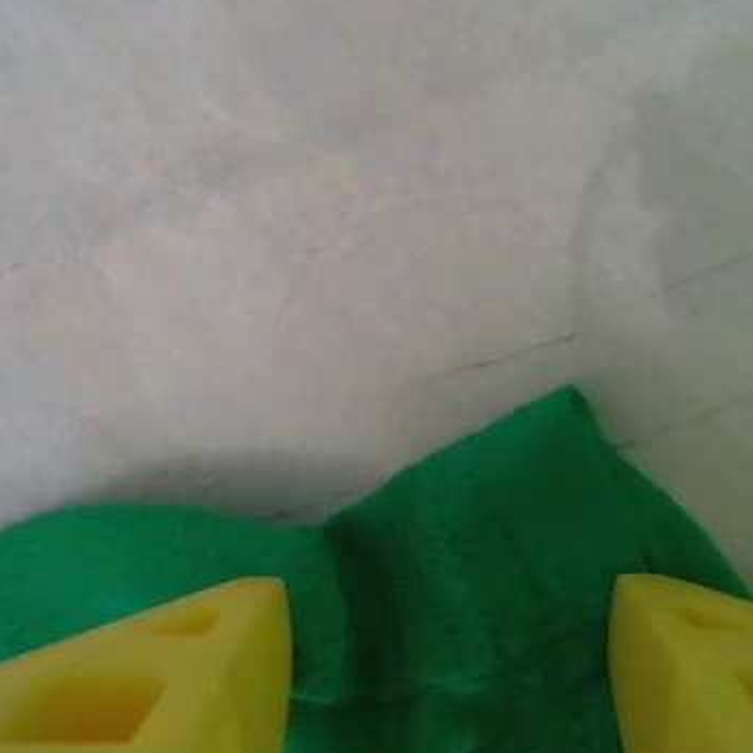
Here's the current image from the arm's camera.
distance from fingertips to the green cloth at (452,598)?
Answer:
around 3 millimeters
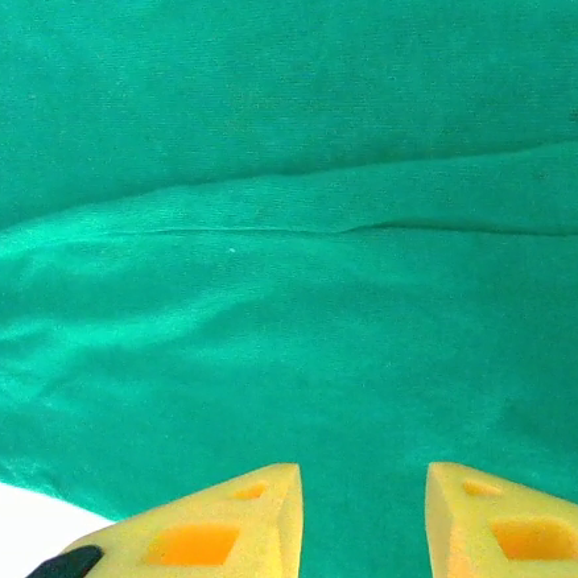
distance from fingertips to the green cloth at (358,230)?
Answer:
around 61 millimeters
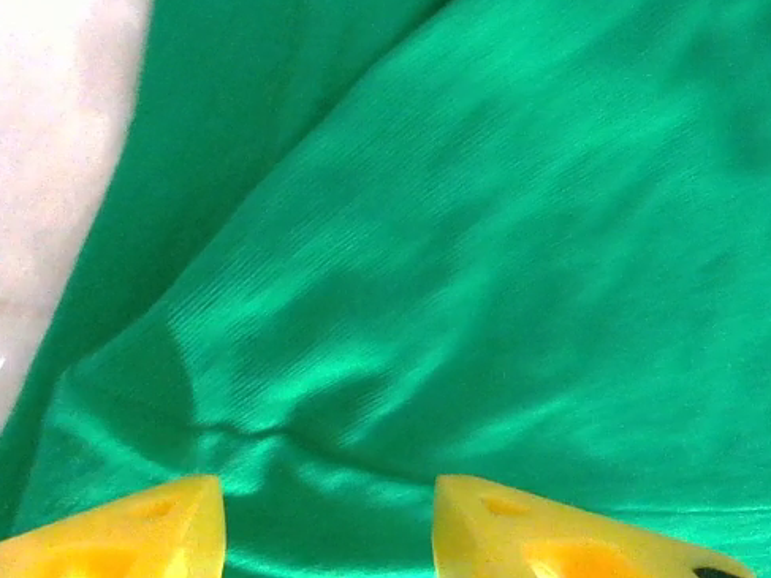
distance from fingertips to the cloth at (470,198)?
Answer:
around 52 millimeters
